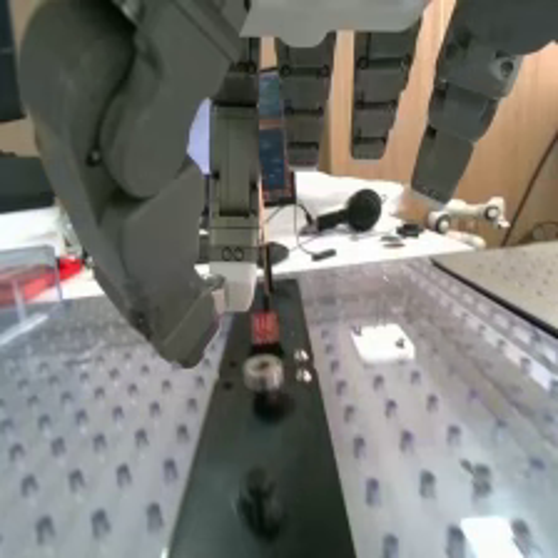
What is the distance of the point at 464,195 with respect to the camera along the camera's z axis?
2.65 metres

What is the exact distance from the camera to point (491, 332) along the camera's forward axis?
0.26 meters

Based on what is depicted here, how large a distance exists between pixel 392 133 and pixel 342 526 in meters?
2.67

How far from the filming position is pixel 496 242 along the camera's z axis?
2757 millimetres

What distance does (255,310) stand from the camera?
335 millimetres

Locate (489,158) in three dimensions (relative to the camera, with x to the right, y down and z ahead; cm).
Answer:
(161.2, -70.3, 263.9)

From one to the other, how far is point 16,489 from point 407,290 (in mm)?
339

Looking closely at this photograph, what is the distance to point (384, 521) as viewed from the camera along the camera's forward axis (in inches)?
5.38

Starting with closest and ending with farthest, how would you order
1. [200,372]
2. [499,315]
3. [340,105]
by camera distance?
[200,372] → [499,315] → [340,105]

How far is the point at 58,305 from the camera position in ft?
1.43

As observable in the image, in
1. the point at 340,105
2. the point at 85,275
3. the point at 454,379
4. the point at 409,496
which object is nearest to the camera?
the point at 409,496

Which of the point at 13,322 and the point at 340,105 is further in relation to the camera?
the point at 340,105

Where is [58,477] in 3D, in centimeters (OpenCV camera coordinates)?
(-11.7, 7.9, 17.7)

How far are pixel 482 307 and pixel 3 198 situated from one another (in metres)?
1.38

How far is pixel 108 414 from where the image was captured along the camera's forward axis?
8.73 inches

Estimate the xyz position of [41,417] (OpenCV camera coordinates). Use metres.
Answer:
(-0.162, 0.071, 0.227)

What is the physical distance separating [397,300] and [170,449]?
244mm

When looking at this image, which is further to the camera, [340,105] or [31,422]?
[340,105]

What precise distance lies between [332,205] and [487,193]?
6.963 ft

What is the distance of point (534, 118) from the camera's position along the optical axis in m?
2.64

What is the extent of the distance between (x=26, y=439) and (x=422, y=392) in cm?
24.3

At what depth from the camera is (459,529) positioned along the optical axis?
5.14 inches
